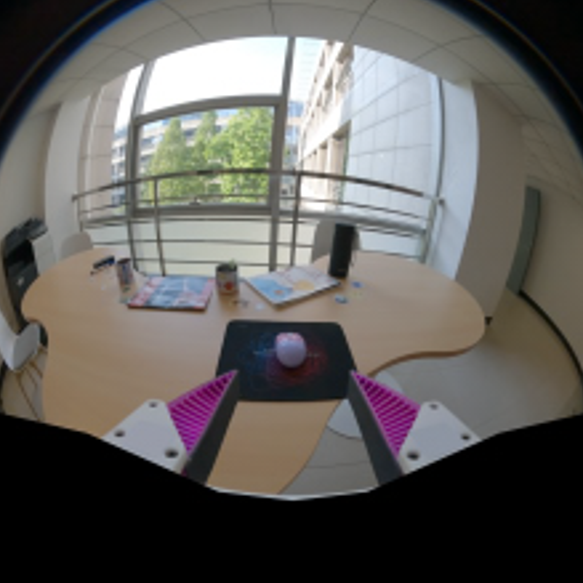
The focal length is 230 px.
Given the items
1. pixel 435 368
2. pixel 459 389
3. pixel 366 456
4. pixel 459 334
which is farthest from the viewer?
pixel 435 368

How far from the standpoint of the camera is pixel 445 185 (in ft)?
5.508

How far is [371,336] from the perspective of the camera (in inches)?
23.12

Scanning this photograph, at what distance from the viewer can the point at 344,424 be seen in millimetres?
1058

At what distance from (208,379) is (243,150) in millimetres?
1903

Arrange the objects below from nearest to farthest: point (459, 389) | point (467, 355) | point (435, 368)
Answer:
1. point (459, 389)
2. point (435, 368)
3. point (467, 355)

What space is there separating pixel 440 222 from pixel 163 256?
9.023ft

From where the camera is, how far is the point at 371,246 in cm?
225.5

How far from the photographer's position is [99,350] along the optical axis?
16.68 inches

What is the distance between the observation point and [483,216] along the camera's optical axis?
4.593ft

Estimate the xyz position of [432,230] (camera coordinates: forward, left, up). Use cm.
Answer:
(196.3, -141.0, 61.0)

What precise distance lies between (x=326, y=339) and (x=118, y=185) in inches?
96.59

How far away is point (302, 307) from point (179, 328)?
1.164 feet

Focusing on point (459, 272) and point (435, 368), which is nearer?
point (435, 368)

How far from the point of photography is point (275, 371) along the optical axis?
46.5 cm

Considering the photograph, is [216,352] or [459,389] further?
[459,389]

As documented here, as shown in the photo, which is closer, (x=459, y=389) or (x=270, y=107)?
(x=459, y=389)

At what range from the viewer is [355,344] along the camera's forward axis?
55.7 centimetres

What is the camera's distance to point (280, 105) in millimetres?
1478

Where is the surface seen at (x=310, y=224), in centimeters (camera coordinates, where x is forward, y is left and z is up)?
(197.4, -16.2, 58.0)

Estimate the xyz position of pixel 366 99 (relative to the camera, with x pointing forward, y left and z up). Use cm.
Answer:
(331.6, -151.7, 391.6)

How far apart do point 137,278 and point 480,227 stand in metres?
2.397

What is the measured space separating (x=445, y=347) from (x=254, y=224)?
178.7 cm
